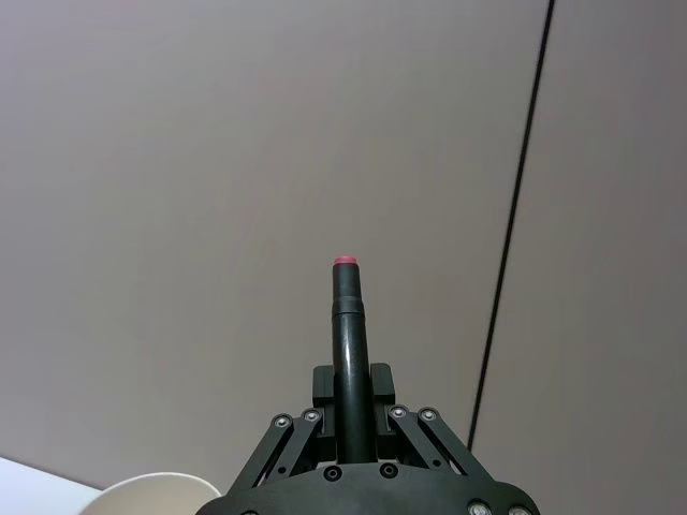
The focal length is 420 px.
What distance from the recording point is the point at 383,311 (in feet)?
1.062

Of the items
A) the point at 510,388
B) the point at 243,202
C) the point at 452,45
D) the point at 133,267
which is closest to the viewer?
the point at 452,45

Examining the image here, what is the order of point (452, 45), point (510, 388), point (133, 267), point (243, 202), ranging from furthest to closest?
point (133, 267)
point (243, 202)
point (510, 388)
point (452, 45)

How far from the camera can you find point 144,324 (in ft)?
1.267

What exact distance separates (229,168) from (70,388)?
284 mm

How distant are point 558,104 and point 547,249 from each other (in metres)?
0.093

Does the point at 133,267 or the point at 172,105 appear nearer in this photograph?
the point at 172,105

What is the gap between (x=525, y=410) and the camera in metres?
0.305

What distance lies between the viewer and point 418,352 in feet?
1.054

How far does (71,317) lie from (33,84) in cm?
21.8

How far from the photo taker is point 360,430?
133 mm

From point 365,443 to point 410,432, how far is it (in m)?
0.015

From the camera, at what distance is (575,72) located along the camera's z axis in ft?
0.848

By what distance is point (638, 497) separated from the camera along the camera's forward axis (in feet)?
0.957

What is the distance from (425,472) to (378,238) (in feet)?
0.741

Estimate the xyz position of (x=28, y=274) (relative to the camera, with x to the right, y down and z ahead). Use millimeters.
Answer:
(-309, 16, 415)

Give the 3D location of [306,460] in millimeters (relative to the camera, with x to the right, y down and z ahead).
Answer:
(-10, 60, 125)

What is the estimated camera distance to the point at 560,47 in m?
0.258

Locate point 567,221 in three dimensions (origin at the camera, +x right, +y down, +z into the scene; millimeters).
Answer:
(150, -24, 278)

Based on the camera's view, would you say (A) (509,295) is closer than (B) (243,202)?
Yes

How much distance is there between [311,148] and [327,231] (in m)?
0.064

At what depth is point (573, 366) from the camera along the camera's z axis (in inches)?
11.46

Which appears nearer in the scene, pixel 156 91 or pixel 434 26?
pixel 434 26
